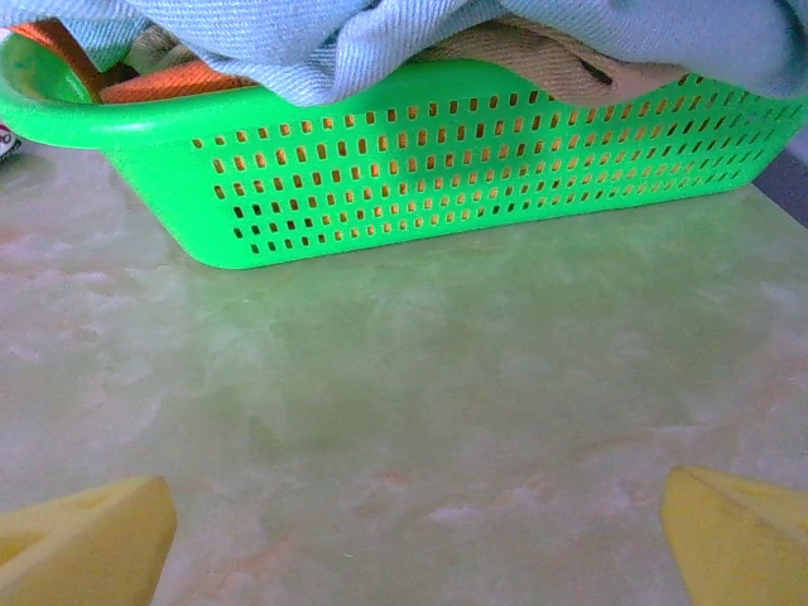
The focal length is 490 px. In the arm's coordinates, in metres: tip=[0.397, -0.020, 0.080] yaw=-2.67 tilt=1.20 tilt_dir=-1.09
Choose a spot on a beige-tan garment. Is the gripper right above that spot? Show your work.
Beige-tan garment: pixel (556, 57)
Where the gripper would land: (426, 592)
Offset right in the image: about 0.045 m
Offset up in the image: about 0.115 m
Image right, in the arm's axes = (cos(yaw), sin(yaw)) = (cos(-2.67), sin(-2.67)) = (-0.891, -0.454)
Image up, in the arm's axes = (-sin(yaw), cos(yaw)) = (0.454, -0.891)
Move = offset right * image right + offset up * image up = 0.045 * (-0.891, -0.454) + 0.115 * (0.454, -0.891) = (0.012, -0.123) m
New position = tip + move = (0.397, -0.020) + (0.012, -0.123) = (0.409, -0.143) m
Distance to move = sqrt(0.012^2 + (-0.123)^2) = 0.124 m
Lined up (within 0.02 m)? 0.124 >= 0.02, so no
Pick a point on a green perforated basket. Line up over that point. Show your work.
Green perforated basket: pixel (442, 164)
Where the gripper would land: (426, 592)
Offset right in the image: about 0.012 m
Offset up in the image: about 0.135 m
Image right, in the arm's axes = (cos(yaw), sin(yaw)) = (cos(-2.67), sin(-2.67)) = (-0.891, -0.454)
Image up, in the arm's axes = (-sin(yaw), cos(yaw)) = (0.454, -0.891)
Move = offset right * image right + offset up * image up = 0.012 * (-0.891, -0.454) + 0.135 * (0.454, -0.891) = (0.051, -0.126) m
New position = tip + move = (0.397, -0.020) + (0.051, -0.126) = (0.448, -0.146) m
Distance to move = sqrt(0.051^2 + (-0.126)^2) = 0.136 m
Lined up before moving (within 0.02 m)? 0.136 >= 0.02, so no
